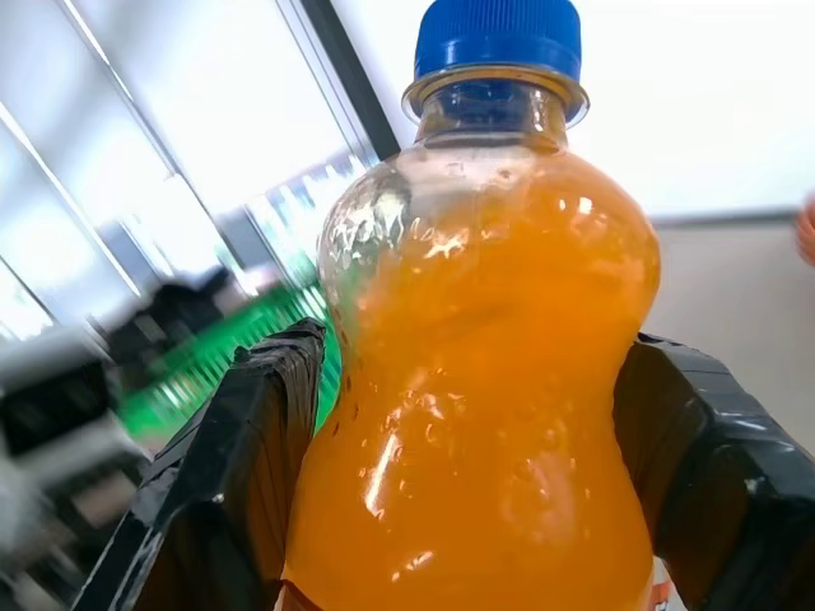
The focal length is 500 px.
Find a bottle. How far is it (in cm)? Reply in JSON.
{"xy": [490, 267], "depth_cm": 6.8}
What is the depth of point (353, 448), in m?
0.07
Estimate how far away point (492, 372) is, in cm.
7.1
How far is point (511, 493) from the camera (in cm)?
6.9
